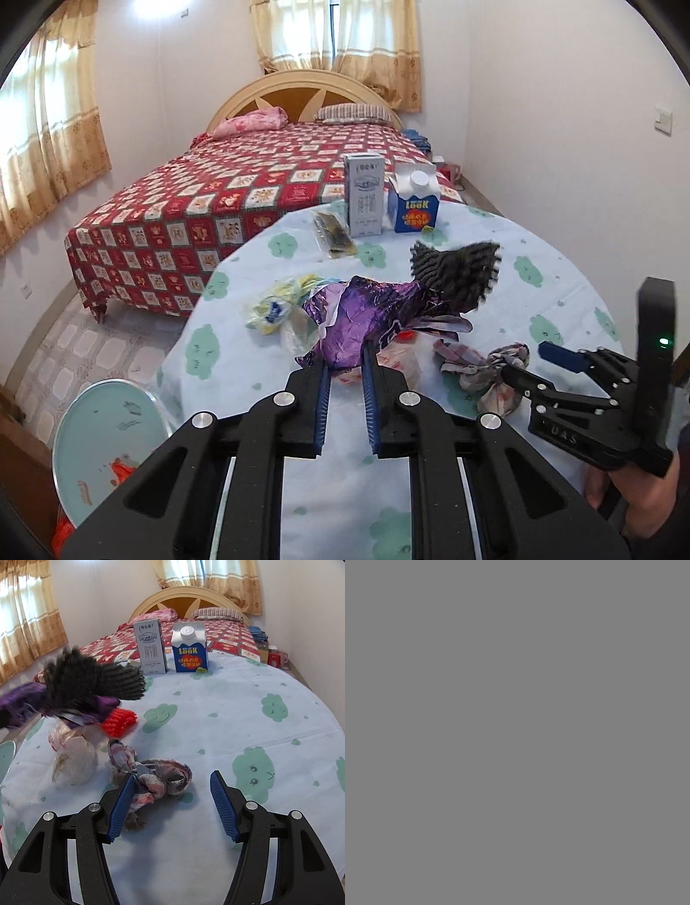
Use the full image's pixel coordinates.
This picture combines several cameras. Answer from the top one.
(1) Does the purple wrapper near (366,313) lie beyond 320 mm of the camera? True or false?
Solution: False.
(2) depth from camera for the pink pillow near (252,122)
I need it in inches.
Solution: 69.6 in.
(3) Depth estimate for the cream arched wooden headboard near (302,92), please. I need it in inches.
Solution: 76.9 in.
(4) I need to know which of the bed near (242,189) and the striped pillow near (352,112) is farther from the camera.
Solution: The striped pillow.
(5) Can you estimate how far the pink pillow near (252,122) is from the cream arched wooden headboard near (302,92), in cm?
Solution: 59.7 cm.
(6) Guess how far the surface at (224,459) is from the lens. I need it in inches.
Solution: 2.4 in.
